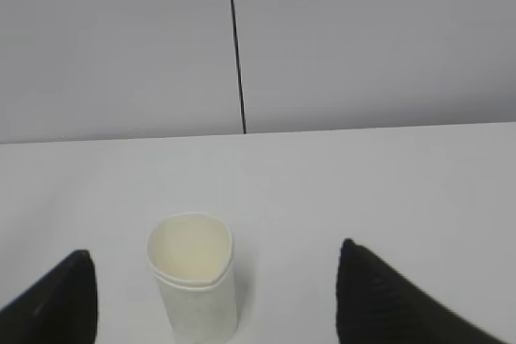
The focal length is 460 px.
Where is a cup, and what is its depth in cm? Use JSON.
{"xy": [190, 245], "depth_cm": 37.3}
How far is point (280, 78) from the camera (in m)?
0.63
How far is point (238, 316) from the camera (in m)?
0.39
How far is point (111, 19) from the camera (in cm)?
60.8
